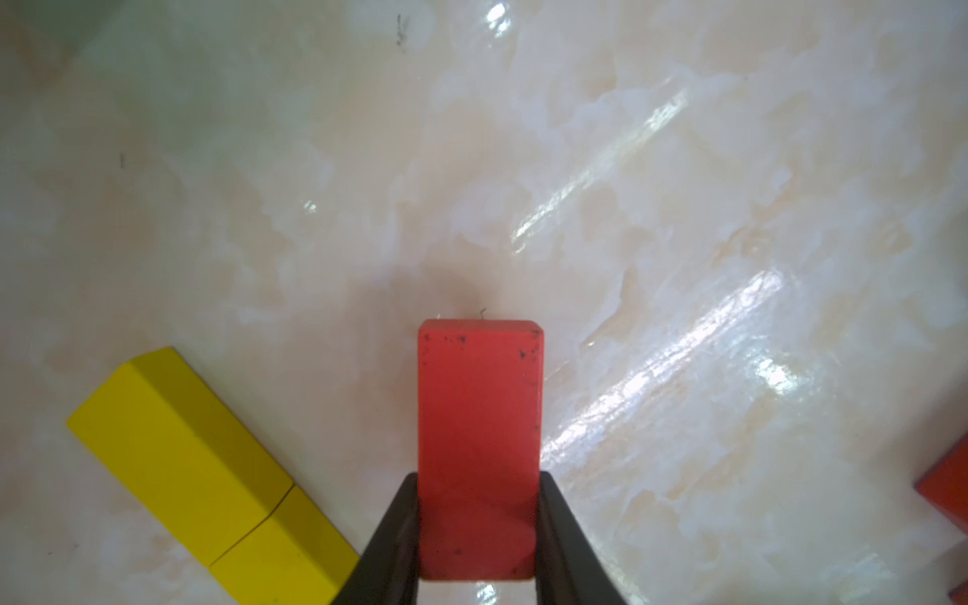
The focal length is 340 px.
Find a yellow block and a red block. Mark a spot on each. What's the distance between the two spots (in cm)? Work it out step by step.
Yellow block: at (290, 563), depth ≈ 10.8 cm
Red block: at (482, 360), depth ≈ 7.7 cm
Gap in the image plane ≈ 9.0 cm
Depth gap = 10.8 − 7.7 = 3.1 cm
Straight-line distance = √(gap in the image plane² + depth gap²) = √(9.0² + 3.1²) = 9.5 cm
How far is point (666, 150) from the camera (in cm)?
10.0
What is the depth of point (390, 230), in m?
0.106
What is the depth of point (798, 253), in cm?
10.3
